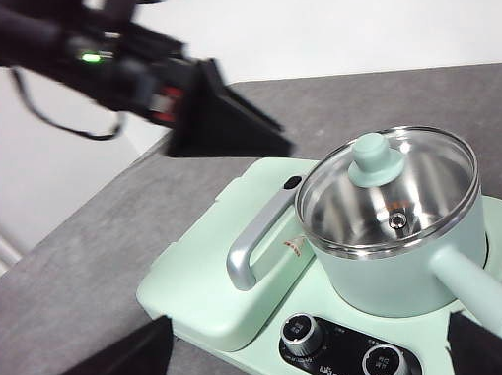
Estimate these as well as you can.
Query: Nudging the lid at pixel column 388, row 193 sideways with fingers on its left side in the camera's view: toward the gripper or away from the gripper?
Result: Away from the gripper
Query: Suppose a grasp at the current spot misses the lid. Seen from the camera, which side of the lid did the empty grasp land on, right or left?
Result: Left
